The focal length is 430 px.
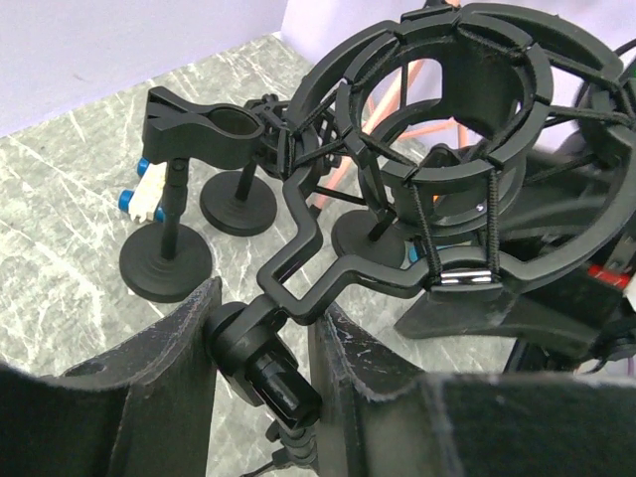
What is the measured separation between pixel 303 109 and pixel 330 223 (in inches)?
20.51

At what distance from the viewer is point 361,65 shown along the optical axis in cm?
12.2

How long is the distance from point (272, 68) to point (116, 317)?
0.581 meters

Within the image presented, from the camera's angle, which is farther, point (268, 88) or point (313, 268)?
point (268, 88)

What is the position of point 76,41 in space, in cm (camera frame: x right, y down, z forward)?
(-32.5, -26.5, 54.9)

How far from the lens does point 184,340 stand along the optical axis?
8.9cm

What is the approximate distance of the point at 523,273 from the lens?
106 mm

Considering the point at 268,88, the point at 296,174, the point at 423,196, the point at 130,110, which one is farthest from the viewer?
the point at 268,88

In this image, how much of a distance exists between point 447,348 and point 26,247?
0.542m

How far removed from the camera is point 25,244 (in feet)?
1.533

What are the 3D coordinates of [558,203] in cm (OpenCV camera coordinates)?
(12.2, -1.8, 22.7)

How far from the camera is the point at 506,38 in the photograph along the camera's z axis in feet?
0.382

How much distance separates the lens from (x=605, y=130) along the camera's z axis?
0.379ft

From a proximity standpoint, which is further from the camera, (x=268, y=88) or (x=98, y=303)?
(x=268, y=88)

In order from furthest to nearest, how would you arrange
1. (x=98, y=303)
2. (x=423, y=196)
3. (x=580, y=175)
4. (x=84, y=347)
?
1. (x=98, y=303)
2. (x=84, y=347)
3. (x=580, y=175)
4. (x=423, y=196)

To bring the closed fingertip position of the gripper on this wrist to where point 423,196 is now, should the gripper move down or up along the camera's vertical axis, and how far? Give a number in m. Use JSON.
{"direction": "up", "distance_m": 0.028}

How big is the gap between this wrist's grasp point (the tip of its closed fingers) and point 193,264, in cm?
39.0

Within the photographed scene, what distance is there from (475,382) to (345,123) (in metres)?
0.091

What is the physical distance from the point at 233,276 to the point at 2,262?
260mm

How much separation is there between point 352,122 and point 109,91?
2.165ft

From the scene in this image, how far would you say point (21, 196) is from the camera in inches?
19.64

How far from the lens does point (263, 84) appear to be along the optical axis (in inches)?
31.32

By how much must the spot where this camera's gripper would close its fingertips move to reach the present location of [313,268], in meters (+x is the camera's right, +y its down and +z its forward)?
(0.010, 0.023, 0.438)

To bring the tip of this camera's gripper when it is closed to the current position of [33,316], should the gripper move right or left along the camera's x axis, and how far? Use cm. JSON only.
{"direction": "left", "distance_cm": 28.3}

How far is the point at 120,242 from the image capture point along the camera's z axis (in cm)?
51.1

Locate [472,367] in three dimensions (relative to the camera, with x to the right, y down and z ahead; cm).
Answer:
(20.5, 17.2, 58.6)

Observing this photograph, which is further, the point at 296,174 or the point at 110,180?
the point at 110,180
